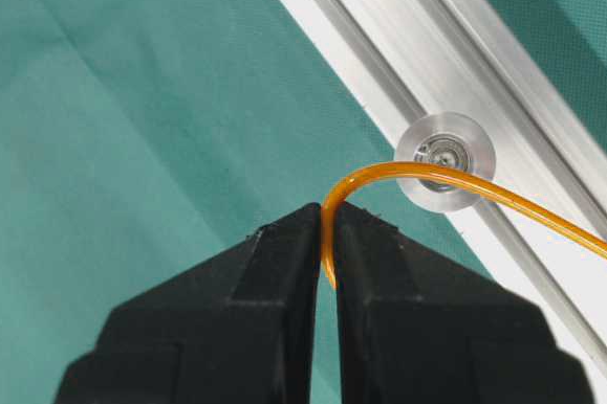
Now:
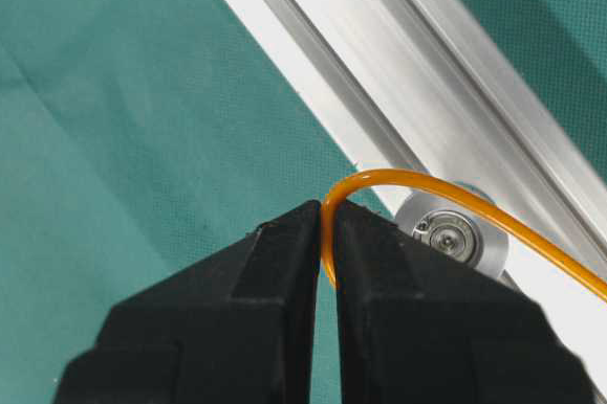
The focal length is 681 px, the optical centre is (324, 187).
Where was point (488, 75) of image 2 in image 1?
[481, 29]
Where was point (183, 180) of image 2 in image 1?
[209, 127]
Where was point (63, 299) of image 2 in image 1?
[97, 236]
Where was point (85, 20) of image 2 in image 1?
out of view
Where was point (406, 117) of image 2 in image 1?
[409, 66]
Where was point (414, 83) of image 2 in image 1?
[417, 35]
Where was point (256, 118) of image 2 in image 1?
[275, 71]
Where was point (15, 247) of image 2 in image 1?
[53, 189]
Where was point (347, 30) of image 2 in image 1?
out of view
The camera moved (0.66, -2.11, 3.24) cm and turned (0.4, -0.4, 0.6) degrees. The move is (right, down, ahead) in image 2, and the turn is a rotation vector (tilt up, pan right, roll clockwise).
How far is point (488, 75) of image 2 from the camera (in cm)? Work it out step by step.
Match in image 1: (481, 29)
Lens distortion: small
Corrected for the turn = (481, 29) rotated by (-0.4, 0.4, -0.6) degrees = (484, 32)
Disparity in y = 32 - 75 = -43 px
Pixels from centre = 32 - 187 = -155 px
Depth = (focal length * move down - pixels from centre * move ahead) / disparity = (681 * (-2.11) - (-155) * 3.24) / (-43) = (-1436.91 - (-502.2)) / (-43) = -934.71 / (-43) = 21.7 cm
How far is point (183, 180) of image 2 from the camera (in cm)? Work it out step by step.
Match in image 1: (209, 127)
Lens distortion: small
Corrected for the turn = (209, 127) rotated by (-0.4, 0.4, -0.6) degrees = (213, 133)
Disparity in y = 133 - 180 = -47 px
Pixels from centre = 133 - 187 = -54 px
Depth = (focal length * move down - pixels from centre * move ahead) / disparity = (681 * (-2.11) - (-54) * 3.24) / (-47) = (-1436.91 - (-174.96)) / (-47) = -1261.95 / (-47) = 26.9 cm
